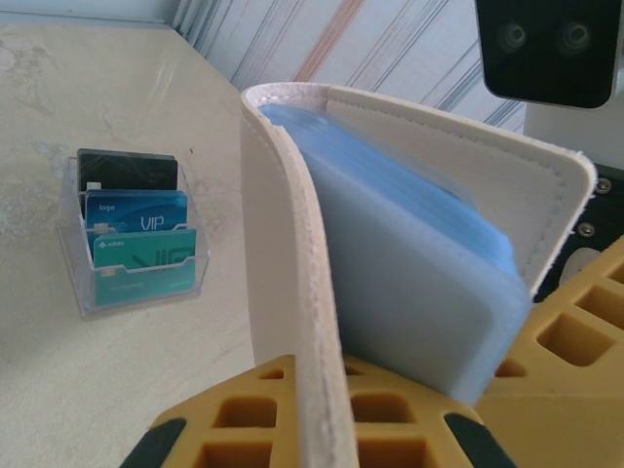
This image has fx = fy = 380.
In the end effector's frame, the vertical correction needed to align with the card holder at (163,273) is 11 cm down.
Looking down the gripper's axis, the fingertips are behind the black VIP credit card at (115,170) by 25 cm.
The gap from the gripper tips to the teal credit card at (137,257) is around 27 cm.
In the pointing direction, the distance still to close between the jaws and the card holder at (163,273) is 21 cm.
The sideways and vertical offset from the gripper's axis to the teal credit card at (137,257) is 15 cm to the left and 9 cm down.
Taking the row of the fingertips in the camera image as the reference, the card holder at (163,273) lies above it.
